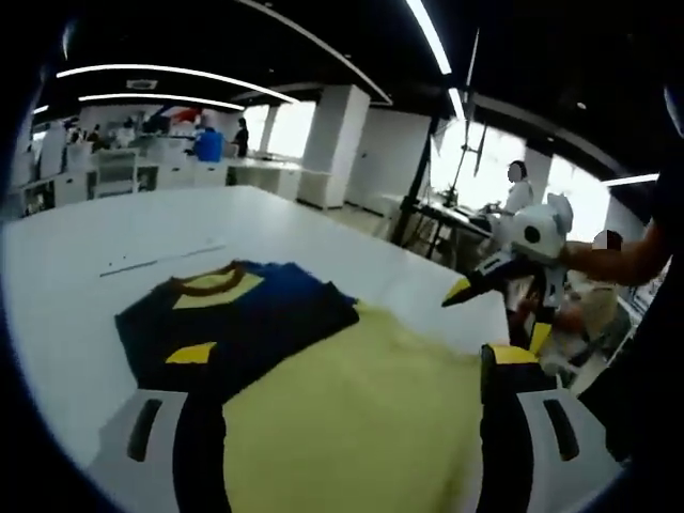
the surface at column 531, row 236 camera distance (m): 0.20
depth at the yellow-green sheet at column 352, row 412 (m): 0.18
range to the surface at column 313, row 345 (m): 0.25
